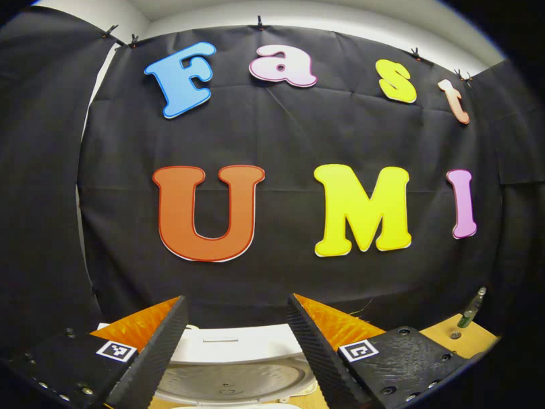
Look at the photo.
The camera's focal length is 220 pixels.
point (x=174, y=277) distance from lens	55 cm
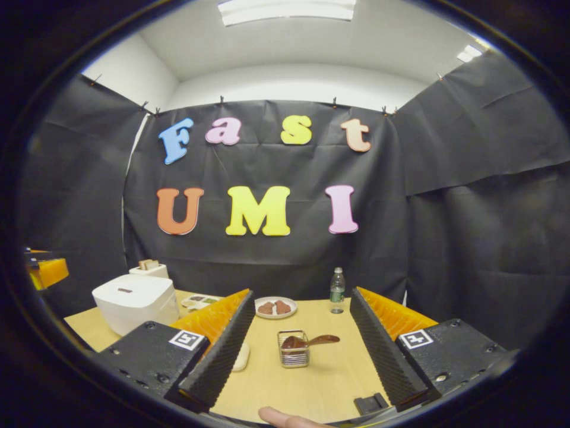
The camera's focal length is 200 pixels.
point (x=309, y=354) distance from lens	37 cm
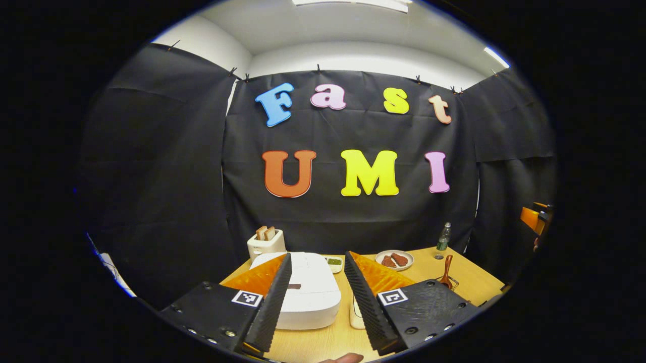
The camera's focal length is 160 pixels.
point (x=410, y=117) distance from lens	90 cm
